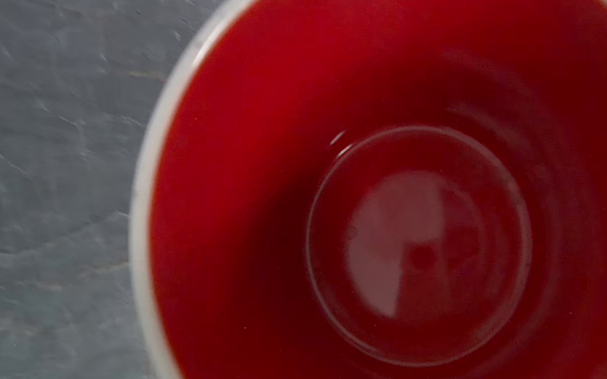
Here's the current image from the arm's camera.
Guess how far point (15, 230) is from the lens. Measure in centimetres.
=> Approximately 19.9 centimetres
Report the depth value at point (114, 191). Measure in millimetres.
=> Approximately 219 millimetres
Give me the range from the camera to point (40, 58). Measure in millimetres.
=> Approximately 227 millimetres
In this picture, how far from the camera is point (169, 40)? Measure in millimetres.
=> Approximately 258 millimetres
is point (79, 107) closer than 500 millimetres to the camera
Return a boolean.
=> True
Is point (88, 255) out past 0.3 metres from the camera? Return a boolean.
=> False
